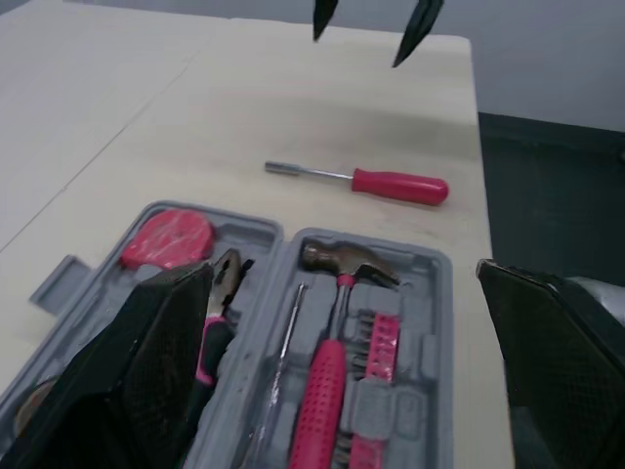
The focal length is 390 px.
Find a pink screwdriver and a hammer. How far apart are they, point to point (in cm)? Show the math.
Pink screwdriver: at (400, 186), depth ≈ 35.0 cm
Hammer: at (353, 263), depth ≈ 28.2 cm
Gap in the image plane ≈ 8.2 cm
Depth gap = 35.0 - 28.2 = 6.8 cm
Total distance = √(gap in the image plane² + depth gap²) = √(8.2² + 6.8²) = 10.7 cm
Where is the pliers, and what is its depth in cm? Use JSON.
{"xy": [413, 29], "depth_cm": 30.0}
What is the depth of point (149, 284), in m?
0.077
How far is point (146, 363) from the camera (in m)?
0.062
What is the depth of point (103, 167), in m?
0.392
